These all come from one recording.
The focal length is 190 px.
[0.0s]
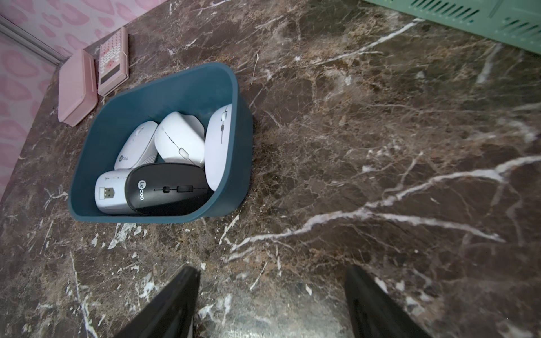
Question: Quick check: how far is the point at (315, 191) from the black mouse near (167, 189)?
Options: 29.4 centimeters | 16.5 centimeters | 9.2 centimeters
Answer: 16.5 centimeters

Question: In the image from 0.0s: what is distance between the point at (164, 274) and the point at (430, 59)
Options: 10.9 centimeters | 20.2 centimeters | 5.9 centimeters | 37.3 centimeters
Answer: 37.3 centimeters

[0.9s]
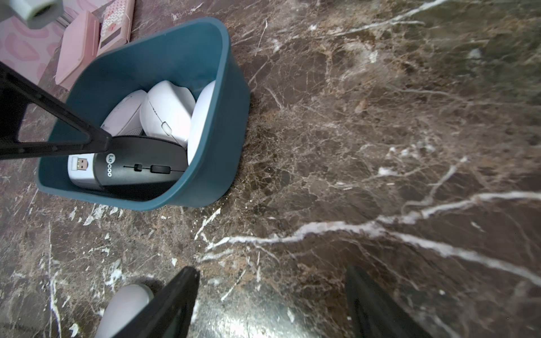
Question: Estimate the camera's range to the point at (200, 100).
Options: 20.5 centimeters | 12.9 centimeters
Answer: 20.5 centimeters

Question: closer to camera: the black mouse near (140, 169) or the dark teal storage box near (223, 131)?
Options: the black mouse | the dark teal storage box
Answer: the dark teal storage box

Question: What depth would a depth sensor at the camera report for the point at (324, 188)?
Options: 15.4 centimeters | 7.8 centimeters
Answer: 15.4 centimeters

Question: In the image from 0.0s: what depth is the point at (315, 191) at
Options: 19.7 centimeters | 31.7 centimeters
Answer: 19.7 centimeters

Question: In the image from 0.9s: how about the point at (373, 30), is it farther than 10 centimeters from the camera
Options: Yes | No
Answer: Yes

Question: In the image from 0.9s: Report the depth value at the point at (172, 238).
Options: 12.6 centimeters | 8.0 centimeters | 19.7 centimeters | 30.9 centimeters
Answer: 19.7 centimeters

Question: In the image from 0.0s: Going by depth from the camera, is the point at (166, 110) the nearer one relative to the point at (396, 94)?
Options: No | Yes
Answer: No

